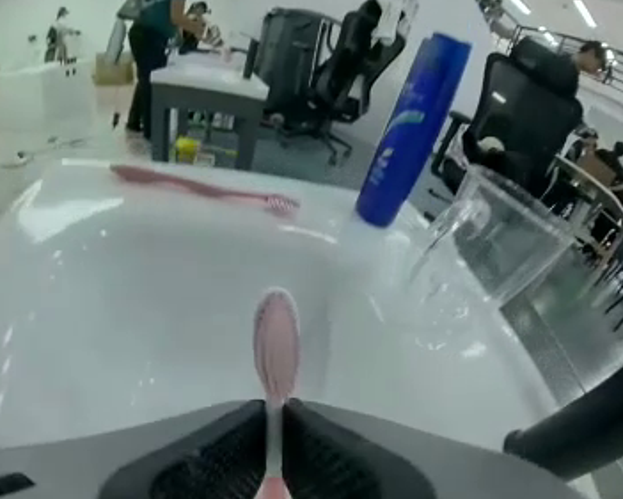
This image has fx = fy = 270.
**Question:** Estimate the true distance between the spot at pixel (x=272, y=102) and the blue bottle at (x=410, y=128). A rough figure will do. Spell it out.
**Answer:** Two hundred twenty-eight centimetres.

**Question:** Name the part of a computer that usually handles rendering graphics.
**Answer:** The graphics processing unit (GPU)

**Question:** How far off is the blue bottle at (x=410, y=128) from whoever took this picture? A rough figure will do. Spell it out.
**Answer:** Twenty-two centimetres.

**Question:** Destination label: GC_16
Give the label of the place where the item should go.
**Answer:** The item should go to GC_16.

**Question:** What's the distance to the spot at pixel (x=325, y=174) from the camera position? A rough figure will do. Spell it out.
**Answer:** One hundred eighty-three centimetres.

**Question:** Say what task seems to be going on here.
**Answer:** The gripper seems to be handling toothbrush-like items on a white surface, perhaps to tidy or arrange them.

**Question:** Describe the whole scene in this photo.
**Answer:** A gripper holds a pink and white item above a glossy white surface, where a pink toothbrush, a blue container and a clear cup can be seen. Behind it is a bright indoor workspace with black office chairs, a table and a few people.

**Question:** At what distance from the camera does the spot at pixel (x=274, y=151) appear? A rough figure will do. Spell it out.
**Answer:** One hundred ninety-two centimetres.

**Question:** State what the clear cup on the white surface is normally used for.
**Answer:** It is normally used for holding water or other drinks.

